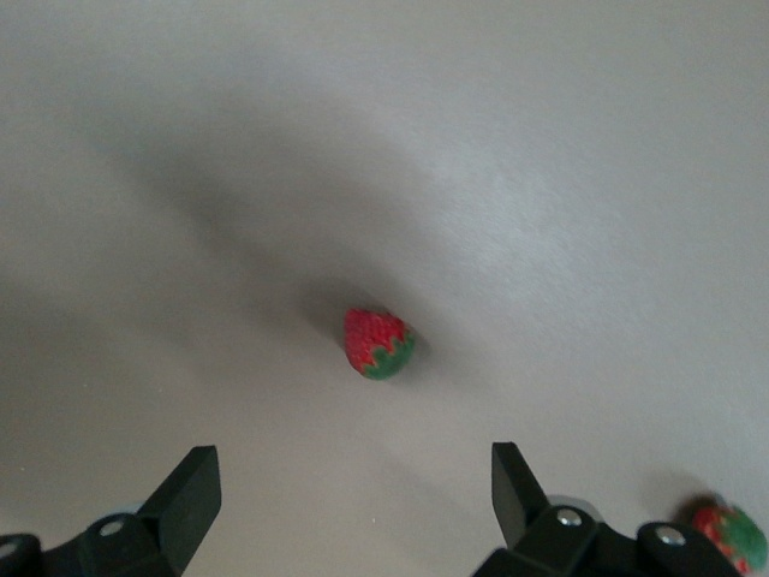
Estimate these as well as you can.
Q: How much more forward travel do the fingers need to be level with the strawberry located at <377, 345>?
[1] 5 cm
[2] 3 cm
A: 1
Q: What move in the plane normal to the approach direction makes the tool tip face the strawberry located at <377, 345> head-on?
[1] right 1 cm; down 3 cm
[2] right 1 cm; up 3 cm
A: 2
